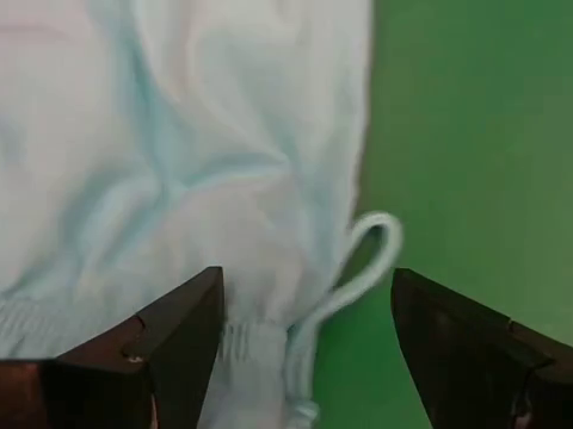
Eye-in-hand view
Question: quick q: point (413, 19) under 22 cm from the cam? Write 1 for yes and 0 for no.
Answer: 1

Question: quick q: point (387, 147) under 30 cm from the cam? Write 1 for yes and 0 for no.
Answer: 1

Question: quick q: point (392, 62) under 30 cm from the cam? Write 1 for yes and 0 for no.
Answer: 1

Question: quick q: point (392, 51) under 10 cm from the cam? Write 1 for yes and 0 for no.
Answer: 0

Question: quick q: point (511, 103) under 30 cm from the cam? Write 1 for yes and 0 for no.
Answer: 1

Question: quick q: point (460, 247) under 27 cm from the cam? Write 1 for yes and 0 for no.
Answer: 1

